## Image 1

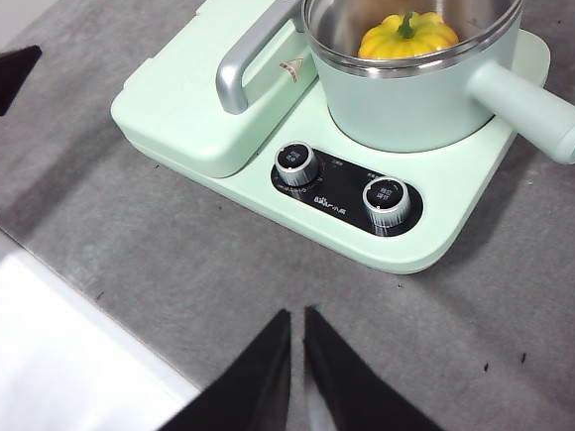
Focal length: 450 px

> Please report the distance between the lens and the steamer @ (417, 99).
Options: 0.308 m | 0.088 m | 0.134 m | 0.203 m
0.308 m
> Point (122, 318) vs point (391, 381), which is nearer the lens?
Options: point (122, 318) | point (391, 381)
point (391, 381)
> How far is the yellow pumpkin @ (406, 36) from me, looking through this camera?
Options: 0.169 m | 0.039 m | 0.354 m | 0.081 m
0.354 m
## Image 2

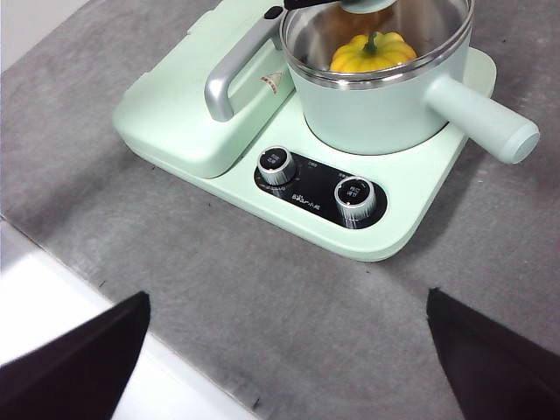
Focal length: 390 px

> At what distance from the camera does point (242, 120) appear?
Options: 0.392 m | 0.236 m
0.392 m
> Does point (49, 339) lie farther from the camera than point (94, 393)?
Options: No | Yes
Yes
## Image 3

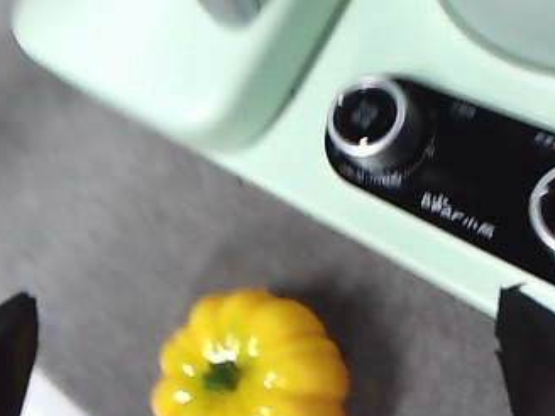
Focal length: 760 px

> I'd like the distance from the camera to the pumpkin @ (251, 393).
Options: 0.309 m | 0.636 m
0.309 m
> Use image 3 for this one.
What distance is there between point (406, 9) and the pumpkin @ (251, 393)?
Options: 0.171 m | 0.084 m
0.171 m
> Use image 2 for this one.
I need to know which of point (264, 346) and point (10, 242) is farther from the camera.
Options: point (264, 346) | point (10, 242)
point (10, 242)
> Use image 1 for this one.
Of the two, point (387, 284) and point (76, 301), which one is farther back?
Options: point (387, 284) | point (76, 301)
point (76, 301)
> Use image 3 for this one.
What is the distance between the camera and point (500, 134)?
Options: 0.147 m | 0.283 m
0.283 m
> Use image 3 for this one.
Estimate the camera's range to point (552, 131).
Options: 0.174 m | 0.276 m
0.276 m
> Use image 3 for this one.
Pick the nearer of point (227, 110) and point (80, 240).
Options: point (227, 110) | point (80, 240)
point (227, 110)
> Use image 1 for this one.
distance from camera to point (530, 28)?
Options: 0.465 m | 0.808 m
0.465 m
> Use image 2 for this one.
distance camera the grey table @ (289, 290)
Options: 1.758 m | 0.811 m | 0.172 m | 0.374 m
0.374 m
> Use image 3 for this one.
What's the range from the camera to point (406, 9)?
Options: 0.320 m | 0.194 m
0.320 m
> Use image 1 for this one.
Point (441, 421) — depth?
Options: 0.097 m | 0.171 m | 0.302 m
0.302 m
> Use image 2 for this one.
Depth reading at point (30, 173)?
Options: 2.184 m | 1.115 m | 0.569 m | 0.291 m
0.569 m
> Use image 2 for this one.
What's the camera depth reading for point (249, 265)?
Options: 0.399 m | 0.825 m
0.399 m
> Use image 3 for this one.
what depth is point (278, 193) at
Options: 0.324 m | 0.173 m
0.324 m
